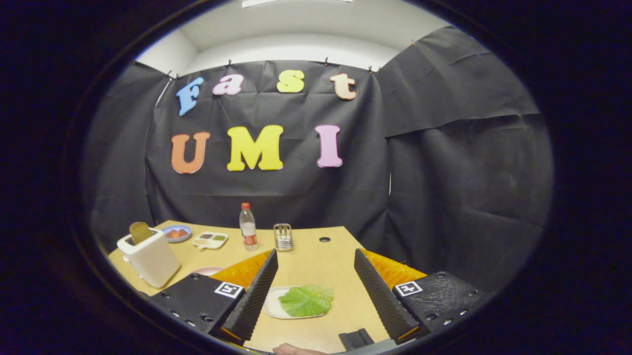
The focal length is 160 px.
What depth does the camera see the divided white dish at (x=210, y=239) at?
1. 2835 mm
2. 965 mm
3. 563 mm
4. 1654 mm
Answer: 3
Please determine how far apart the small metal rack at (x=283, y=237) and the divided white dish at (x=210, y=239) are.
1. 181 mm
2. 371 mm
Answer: 2
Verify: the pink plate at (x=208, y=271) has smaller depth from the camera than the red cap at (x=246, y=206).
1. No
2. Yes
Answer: 2
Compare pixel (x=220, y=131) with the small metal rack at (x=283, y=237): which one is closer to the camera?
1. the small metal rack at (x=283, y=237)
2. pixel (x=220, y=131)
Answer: 1
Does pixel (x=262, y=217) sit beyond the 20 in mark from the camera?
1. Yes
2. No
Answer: 1
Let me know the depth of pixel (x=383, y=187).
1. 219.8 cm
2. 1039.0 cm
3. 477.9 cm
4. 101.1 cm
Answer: 4
